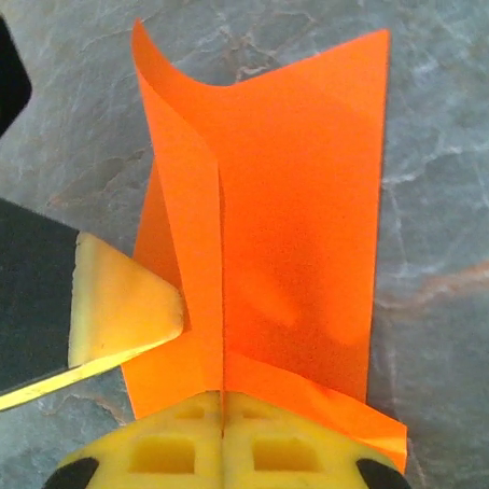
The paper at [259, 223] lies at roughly 12.8 centimetres from the camera.
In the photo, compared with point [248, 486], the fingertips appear higher.
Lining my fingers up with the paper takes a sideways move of 1.0 centimetres to the right.
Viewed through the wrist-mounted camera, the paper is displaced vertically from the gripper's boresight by 2.5 centimetres up.
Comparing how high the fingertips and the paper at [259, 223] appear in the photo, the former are lower.
